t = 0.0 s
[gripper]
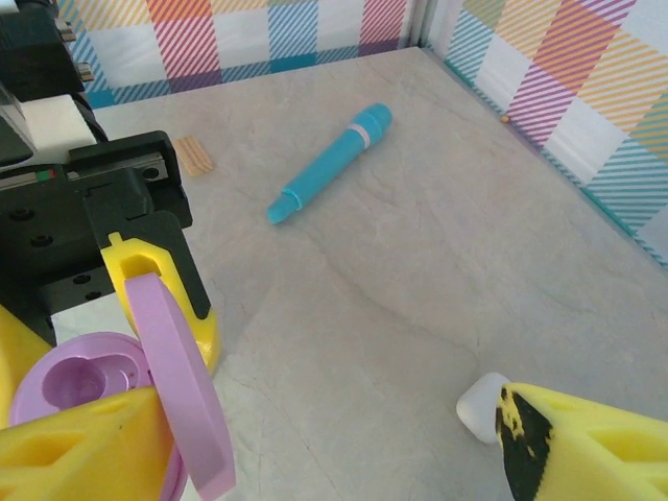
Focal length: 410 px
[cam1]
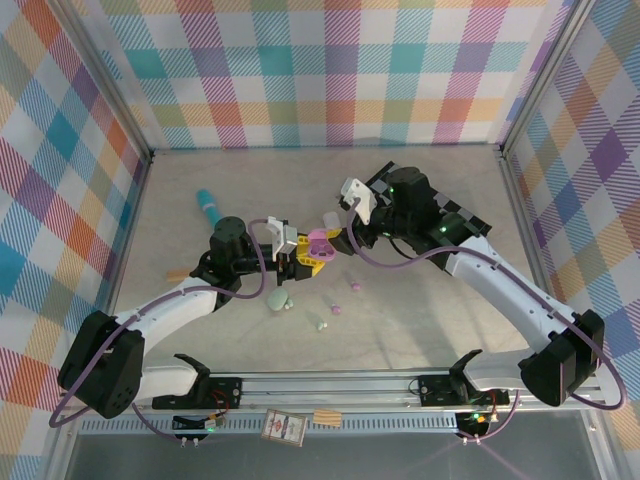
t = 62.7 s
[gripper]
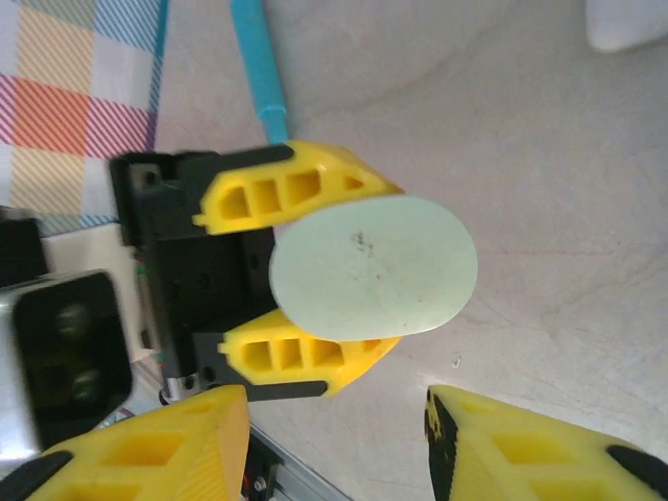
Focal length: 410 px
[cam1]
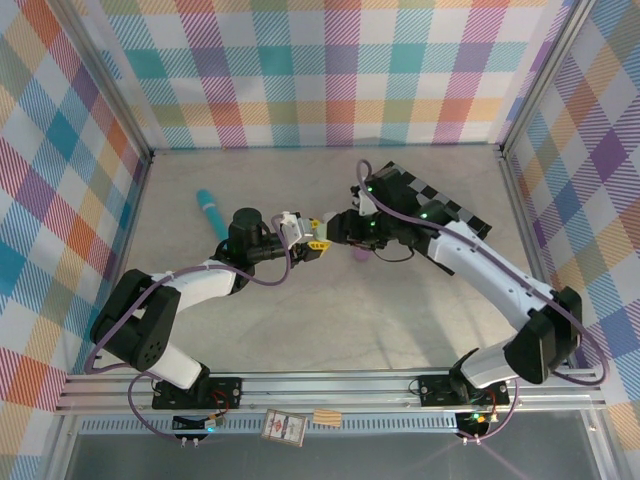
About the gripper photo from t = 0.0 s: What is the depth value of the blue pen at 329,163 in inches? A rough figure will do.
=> It's 20 inches away.
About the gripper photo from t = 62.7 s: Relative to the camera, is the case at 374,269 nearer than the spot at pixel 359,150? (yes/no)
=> yes
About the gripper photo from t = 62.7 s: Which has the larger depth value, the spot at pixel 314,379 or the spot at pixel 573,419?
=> The farther one is the spot at pixel 573,419.
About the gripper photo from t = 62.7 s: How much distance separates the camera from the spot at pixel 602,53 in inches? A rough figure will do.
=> About 10 inches.
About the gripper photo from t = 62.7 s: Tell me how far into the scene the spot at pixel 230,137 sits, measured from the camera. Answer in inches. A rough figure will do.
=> About 19 inches.
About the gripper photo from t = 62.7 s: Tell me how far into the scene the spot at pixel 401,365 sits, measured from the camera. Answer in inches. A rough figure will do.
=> About 13 inches from the camera.
